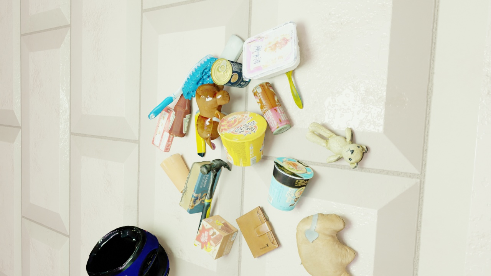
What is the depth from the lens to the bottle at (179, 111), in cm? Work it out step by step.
Opposite edges: (183, 90), (173, 136)
Actual size parallel to the image plane ≈ 15.9 cm
Apparent size = sqrt((183 - 173)^2 + (136 - 90)^2) = 47 px
Focal length ≈ 350 px
Distance from the camera = focal length * actual size / apparent size = 350 * 15.9 / 47 = 118.4 cm
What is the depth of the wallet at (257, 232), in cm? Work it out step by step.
Opposite edges: (248, 212), (268, 252)
Actual size parallel to the image plane ≈ 13.5 cm
Apparent size = sqrt((268 - 248)^2 + (252 - 212)^2) = 45 px
Distance from the camera = focal length * actual size / apparent size = 350 * 13.5 / 45 = 105.0 cm
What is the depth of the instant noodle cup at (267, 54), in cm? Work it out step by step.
Opposite edges: (294, 22), (244, 79)
Actual size parallel to the image plane ≈ 20.8 cm
Apparent size = sqrt((294 - 244)^2 + (79 - 22)^2) = 76 px
Distance from the camera = focal length * actual size / apparent size = 350 * 20.8 / 76 = 95.8 cm
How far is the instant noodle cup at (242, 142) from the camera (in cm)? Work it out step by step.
Opposite edges: (243, 111), (243, 166)
Actual size parallel to the image plane ≈ 15.7 cm
Apparent size = 166 - 111 = 55 px
Distance from the camera = focal length * actual size / apparent size = 350 * 15.7 / 55 = 99.9 cm
